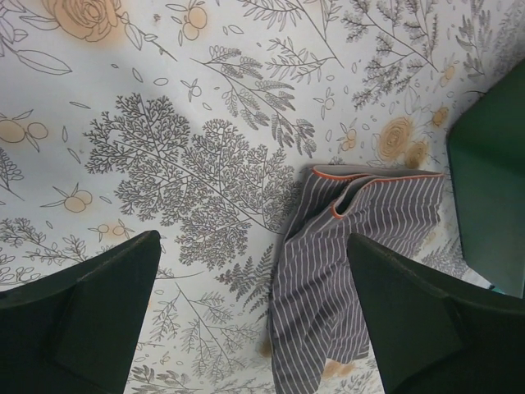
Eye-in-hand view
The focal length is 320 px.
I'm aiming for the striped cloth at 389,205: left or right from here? right
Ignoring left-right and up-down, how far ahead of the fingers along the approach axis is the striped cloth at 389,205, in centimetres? 9.6 centimetres
